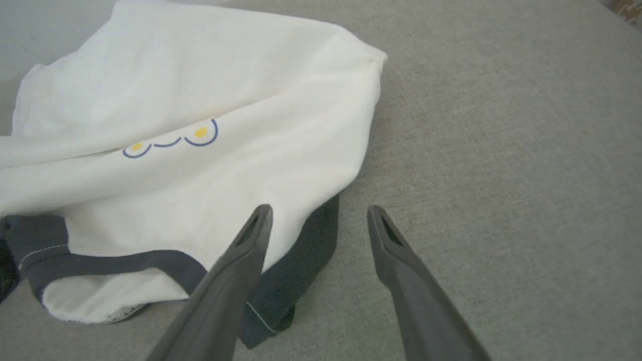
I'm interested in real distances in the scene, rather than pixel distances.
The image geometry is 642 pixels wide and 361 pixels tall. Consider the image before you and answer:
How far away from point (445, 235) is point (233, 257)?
11.8 cm

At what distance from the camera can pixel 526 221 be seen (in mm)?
140

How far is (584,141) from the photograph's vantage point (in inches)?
6.03

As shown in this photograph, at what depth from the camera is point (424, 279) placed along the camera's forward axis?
0.071 meters

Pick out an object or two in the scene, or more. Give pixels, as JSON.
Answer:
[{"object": "garment", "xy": [200, 75]}]

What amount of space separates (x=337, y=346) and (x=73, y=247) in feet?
0.561

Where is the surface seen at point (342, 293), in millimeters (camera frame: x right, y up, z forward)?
(13, -62, 135)

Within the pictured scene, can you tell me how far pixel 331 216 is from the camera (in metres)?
0.144

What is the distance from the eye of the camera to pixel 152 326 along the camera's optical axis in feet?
0.453

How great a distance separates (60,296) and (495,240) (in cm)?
25.3

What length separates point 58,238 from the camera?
0.487ft

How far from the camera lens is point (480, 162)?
0.154 m

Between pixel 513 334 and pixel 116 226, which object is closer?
pixel 513 334

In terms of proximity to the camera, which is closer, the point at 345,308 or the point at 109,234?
the point at 345,308

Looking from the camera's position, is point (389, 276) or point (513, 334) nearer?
point (389, 276)

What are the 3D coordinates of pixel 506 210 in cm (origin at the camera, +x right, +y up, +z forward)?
(11.0, -1.8, 14.3)

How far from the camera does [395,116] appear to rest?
0.575 ft
